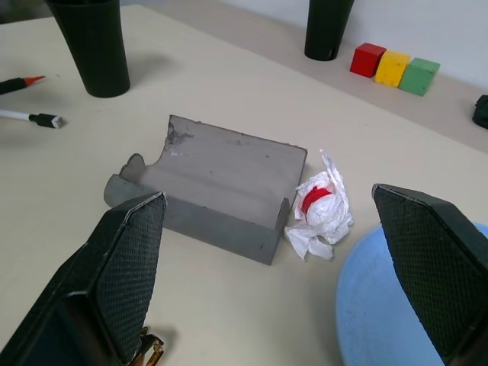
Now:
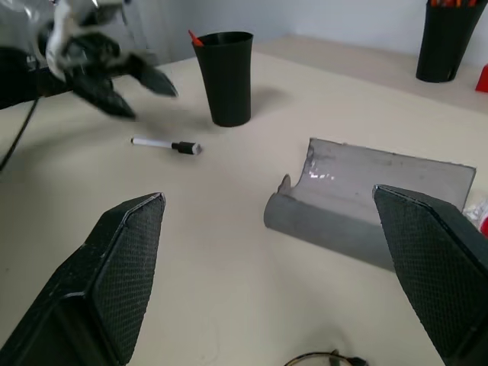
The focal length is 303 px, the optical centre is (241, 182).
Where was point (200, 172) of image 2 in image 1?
[57, 148]
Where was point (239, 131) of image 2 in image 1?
[113, 103]
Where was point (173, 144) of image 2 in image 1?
[31, 116]
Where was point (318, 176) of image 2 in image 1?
[177, 154]
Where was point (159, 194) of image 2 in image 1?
on the gripper
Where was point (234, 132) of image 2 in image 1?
[107, 104]
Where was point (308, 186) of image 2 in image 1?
[165, 164]
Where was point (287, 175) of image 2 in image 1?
[135, 154]
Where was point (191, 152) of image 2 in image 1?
[51, 126]
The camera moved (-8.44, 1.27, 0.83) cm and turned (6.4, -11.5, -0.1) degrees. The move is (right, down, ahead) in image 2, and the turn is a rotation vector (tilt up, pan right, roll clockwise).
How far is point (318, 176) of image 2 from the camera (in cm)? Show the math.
In image 1: (177, 154)
Lens distortion: small
Corrected for the turn = (177, 154) rotated by (-6.4, 11.5, 0.1) degrees = (239, 188)
Parallax in x = 239 − 318 = -79 px
Pixels from centre = 239 − 241 = -2 px
Depth = (focal length × move right − pixels from centre × move ahead) ÷ parallax = (303 × (-8.44) − (-2) × 0.83) ÷ (-79) = (-2557.32 − (-1.66)) ÷ (-79) = -2555.66 ÷ (-79) = 32.4 cm
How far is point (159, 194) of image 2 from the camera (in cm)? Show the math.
In image 1: it moves with the camera, so can't triangulate
Depth ≈ 9.6 cm
